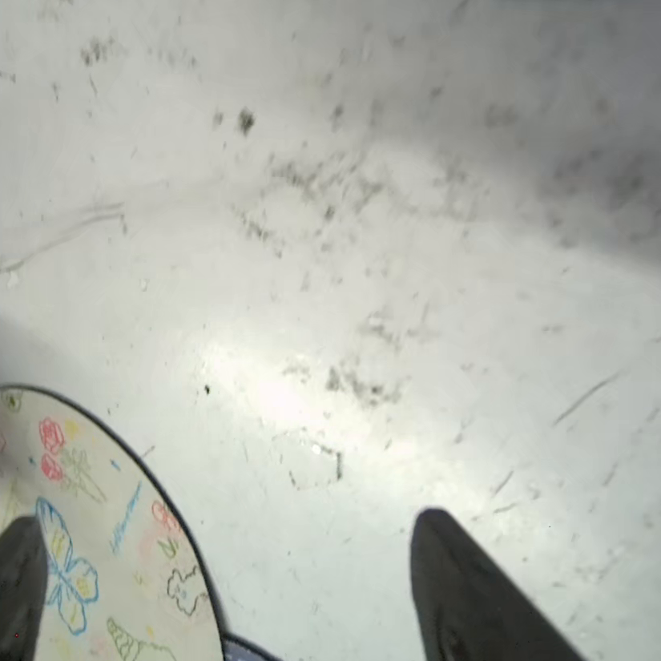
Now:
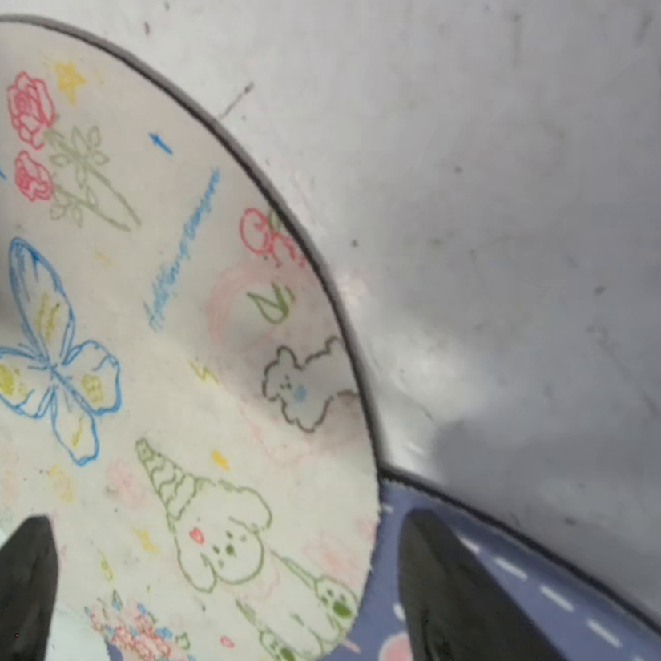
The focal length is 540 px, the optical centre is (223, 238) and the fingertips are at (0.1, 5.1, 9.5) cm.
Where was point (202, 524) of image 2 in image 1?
out of view
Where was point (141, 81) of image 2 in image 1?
[105, 435]
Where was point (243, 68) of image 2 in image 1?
[150, 438]
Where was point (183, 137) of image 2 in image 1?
[124, 464]
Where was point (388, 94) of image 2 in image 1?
[207, 460]
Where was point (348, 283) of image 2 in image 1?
[200, 540]
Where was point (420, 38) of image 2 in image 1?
[214, 444]
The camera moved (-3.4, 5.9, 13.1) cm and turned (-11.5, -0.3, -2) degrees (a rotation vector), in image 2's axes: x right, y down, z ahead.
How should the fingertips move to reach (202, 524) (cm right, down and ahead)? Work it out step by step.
Same point in image 1: out of view, so can't triangulate
Depth ≈ 14.2 cm
Right of the camera ≈ -0.6 cm
Down from the camera ≈ 7.0 cm
From the fingertips = (right, down, depth) - fingertips = (-0.6, 7.0, 14.2) - (0.1, 5.1, 9.5) = (-0.7, 1.9, 4.7) cm
Between the fingers? no
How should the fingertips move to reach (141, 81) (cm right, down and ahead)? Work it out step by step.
Same point in image 1: (105, 435)
Lens distortion: small, but non-square pixels can throw off triangulation
Depth ≈ 11.0 cm
Right of the camera ≈ -1.7 cm
Down from the camera ≈ -3.0 cm
From the fingertips = (right, down, depth) - fingertips = (-1.7, -3.0, 11.0) - (0.1, 5.1, 9.5) = (-1.8, -8.1, 1.5) cm
Between the fingers? no
